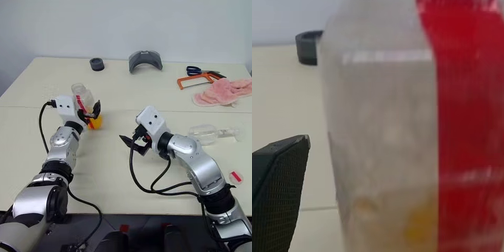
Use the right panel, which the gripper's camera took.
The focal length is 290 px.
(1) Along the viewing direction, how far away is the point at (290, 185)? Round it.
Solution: 8 cm
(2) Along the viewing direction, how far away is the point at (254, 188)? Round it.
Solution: 6 cm
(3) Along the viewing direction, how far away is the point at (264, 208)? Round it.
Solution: 7 cm
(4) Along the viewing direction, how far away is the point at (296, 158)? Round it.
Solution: 8 cm
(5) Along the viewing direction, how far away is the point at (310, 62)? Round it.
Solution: 41 cm
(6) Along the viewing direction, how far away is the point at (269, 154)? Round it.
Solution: 7 cm
